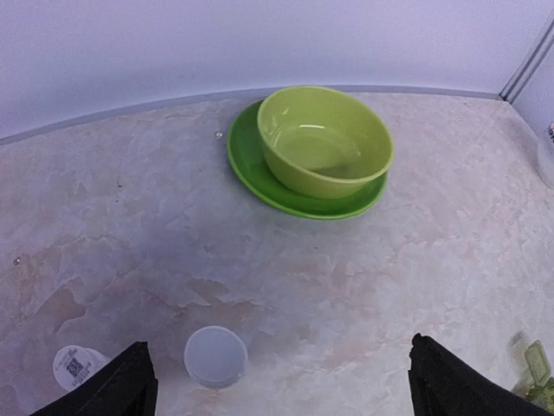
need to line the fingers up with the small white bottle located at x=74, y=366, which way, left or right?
Left.
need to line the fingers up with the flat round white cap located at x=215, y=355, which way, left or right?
Left.
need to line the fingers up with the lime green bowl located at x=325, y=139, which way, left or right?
Right.
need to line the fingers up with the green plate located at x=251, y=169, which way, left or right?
Left.
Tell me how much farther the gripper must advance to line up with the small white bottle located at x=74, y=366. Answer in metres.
0.007 metres.
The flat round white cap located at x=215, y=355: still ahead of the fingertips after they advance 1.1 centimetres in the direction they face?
Yes.
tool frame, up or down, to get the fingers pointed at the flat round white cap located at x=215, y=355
Down.
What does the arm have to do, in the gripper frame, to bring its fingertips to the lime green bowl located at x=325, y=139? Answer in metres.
Right 0.044 metres, then up 0.022 metres, then forward 0.217 metres.
